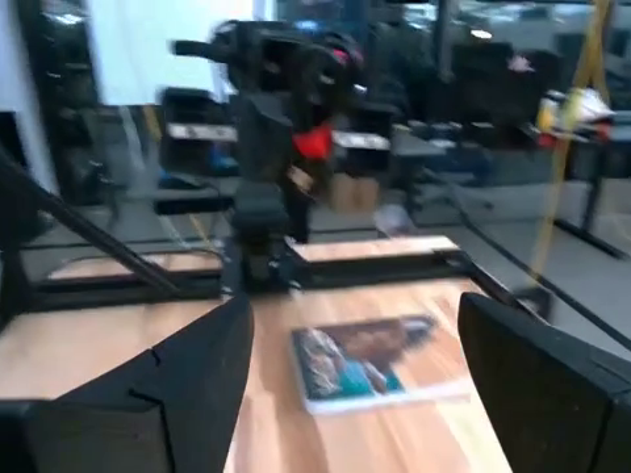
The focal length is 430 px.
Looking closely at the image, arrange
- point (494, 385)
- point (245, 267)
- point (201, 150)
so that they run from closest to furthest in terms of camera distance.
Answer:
point (494, 385) < point (201, 150) < point (245, 267)

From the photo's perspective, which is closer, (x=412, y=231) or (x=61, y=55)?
(x=412, y=231)

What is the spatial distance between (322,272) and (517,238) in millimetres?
2620

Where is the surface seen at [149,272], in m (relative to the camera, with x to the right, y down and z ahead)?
(-0.252, 0.055, 0.649)

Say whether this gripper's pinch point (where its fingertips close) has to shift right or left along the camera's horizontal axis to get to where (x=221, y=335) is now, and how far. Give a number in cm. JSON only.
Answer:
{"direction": "left", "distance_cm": 2.9}

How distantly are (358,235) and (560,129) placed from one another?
1.329 m

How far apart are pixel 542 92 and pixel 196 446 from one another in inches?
98.82

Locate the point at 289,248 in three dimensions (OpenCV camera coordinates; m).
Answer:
(-0.042, 0.021, 0.716)

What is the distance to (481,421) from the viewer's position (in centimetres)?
44.8

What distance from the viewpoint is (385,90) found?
3.484 m

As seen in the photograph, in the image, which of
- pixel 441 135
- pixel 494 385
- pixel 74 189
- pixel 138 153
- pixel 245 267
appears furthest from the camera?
pixel 74 189

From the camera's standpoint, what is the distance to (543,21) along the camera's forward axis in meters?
3.519

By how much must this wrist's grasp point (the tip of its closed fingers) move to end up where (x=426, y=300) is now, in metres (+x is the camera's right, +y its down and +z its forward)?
(0.162, 0.081, 0.557)

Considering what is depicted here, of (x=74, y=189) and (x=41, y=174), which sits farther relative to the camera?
(x=74, y=189)

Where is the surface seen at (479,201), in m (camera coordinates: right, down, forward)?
(1.371, -0.292, 3.558)

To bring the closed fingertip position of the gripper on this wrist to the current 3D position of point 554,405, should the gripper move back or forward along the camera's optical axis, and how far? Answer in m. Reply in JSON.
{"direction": "back", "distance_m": 0.040}

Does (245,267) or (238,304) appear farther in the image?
(245,267)

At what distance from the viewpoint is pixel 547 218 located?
324.5cm

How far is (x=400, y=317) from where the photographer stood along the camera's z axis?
2.029 ft

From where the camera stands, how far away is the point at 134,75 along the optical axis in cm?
273.5

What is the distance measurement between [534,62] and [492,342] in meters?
2.441

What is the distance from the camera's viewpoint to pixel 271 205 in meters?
0.642

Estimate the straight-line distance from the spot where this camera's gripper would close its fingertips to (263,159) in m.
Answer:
0.235

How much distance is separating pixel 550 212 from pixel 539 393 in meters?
3.792

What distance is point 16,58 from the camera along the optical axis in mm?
2898

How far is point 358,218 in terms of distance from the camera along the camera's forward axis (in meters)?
3.115

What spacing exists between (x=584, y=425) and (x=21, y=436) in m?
0.071
